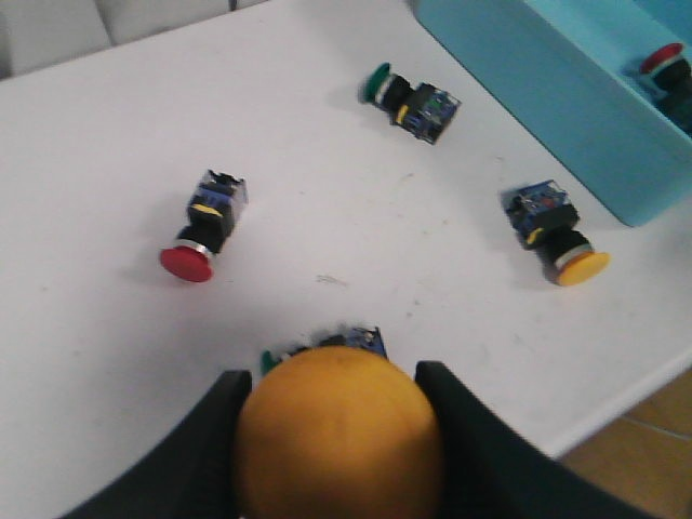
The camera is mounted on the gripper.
(1) Need depth of point (197, 422) from the camera.
Solution: 81 mm
(2) Need depth of point (108, 394) from the camera.
Solution: 334 mm
(3) Need depth of point (542, 289) from the camera.
Solution: 393 mm
(4) Need depth of point (332, 72) from the camera.
Solution: 490 mm
